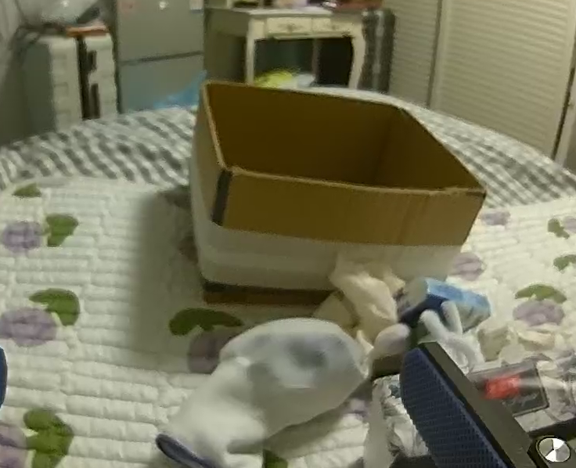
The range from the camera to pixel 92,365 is 292 mm.
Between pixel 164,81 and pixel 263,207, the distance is 1744 mm.
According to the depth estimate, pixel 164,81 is 1874 mm from the camera.
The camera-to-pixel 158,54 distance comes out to 1803 mm.
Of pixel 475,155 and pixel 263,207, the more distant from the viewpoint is pixel 475,155.
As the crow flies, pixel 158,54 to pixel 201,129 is 1602 mm.
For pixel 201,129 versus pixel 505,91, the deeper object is pixel 505,91.
